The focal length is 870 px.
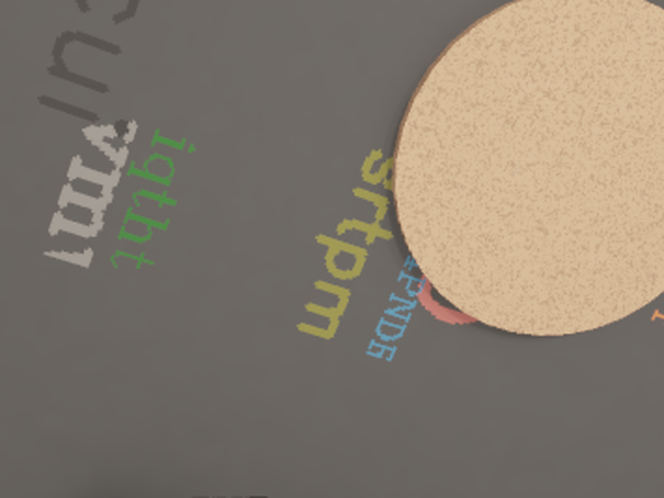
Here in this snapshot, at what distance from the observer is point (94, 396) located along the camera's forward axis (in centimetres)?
24.0

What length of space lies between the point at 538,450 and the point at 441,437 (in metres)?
0.031

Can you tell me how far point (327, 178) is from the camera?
22.9 centimetres

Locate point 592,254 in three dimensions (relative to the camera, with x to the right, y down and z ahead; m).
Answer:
(0.073, 0.001, 0.244)

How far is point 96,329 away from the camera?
0.767 feet

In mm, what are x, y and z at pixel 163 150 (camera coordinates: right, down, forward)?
(-43, -25, 221)

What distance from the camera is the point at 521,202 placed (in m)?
0.235

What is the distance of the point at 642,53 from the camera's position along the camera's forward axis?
0.227 metres

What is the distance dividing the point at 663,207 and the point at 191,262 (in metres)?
0.131

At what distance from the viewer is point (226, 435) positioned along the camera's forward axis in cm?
25.0

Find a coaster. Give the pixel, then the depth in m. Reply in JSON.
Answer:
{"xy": [564, 161], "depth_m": 0.233}

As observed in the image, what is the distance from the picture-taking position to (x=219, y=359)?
9.52 inches

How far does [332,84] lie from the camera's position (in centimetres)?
22.2
